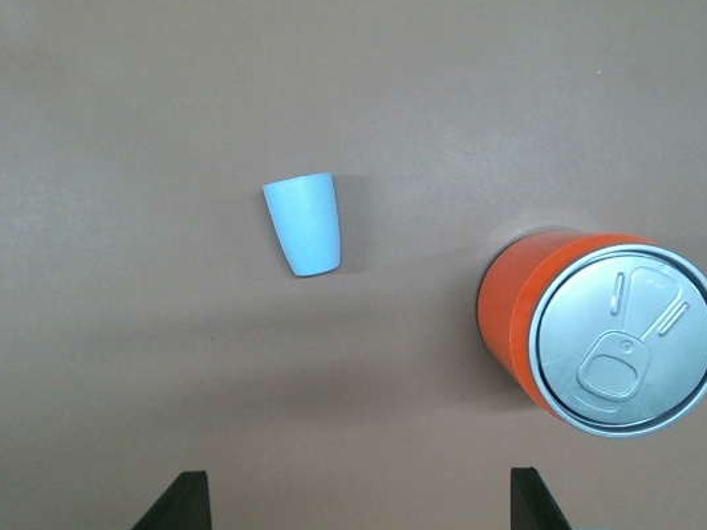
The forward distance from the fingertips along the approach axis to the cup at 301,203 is 0.396 metres.
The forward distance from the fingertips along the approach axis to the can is 0.260 metres.
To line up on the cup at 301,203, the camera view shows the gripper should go up.
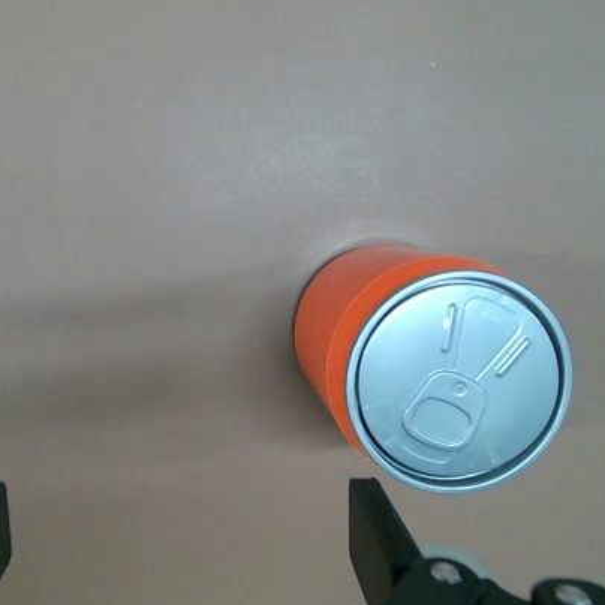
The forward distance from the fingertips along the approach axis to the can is 0.249 metres.
